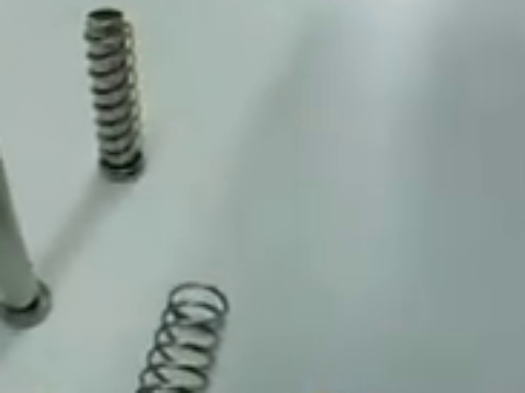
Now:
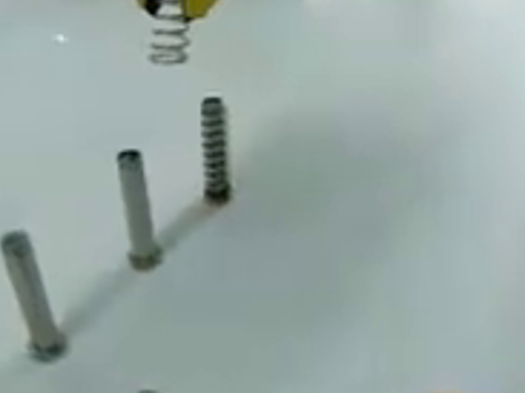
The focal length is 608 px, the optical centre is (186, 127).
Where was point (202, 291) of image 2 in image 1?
[135, 360]
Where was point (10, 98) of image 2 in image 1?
out of view
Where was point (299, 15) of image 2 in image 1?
out of view
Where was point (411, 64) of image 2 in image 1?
out of view
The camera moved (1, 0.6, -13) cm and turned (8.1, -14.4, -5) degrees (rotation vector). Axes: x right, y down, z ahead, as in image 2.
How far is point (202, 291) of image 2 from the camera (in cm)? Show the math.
Match in image 1: (135, 360)
Lens distortion: too large to triangulate
Estimated depth ≈ 26.7 cm
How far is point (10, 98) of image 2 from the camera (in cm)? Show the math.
Match in image 1: out of view, so can't triangulate
Estimated depth ≈ 52.0 cm
